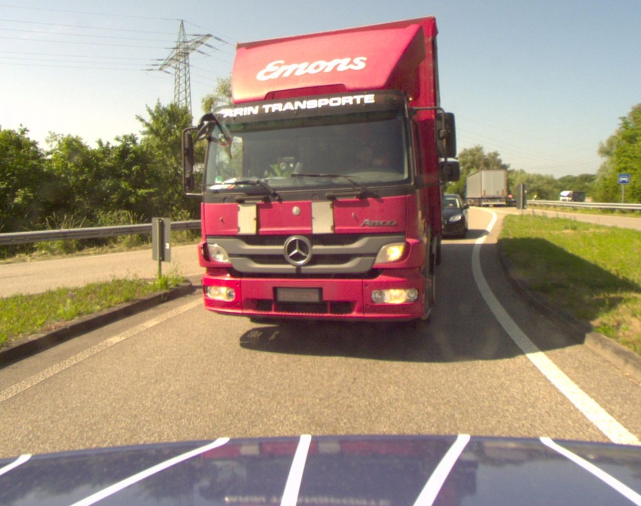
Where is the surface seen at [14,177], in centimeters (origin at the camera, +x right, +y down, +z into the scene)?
(-1316, -327, 1939)

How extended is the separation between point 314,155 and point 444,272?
5.15 metres

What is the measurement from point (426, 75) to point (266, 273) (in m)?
2.99

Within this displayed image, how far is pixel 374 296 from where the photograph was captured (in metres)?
4.37

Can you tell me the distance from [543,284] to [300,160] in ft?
15.3

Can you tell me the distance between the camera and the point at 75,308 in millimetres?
6403

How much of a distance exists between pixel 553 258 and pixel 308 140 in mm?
7551

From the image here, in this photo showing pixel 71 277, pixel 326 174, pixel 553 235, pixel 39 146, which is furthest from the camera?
pixel 39 146

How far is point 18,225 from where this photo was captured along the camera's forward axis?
767 inches

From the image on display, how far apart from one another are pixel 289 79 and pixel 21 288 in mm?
7727

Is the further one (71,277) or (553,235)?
(553,235)

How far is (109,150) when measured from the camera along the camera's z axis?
23.9 m

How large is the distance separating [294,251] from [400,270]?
957 millimetres

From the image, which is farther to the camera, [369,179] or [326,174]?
[326,174]

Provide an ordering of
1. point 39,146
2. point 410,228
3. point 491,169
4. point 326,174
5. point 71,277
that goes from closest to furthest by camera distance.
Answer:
point 410,228, point 326,174, point 71,277, point 39,146, point 491,169

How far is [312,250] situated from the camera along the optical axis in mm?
4194

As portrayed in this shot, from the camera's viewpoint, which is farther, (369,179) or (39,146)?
(39,146)

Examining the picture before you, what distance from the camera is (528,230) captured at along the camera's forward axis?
16.7 meters

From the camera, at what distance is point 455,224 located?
14.8 meters

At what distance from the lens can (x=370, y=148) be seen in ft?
17.4

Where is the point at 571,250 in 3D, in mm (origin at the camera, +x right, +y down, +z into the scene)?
(6046, -119, 11559)

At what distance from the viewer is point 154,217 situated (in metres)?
24.1

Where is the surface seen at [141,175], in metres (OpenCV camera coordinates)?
(-10.35, -4.48, 26.24)
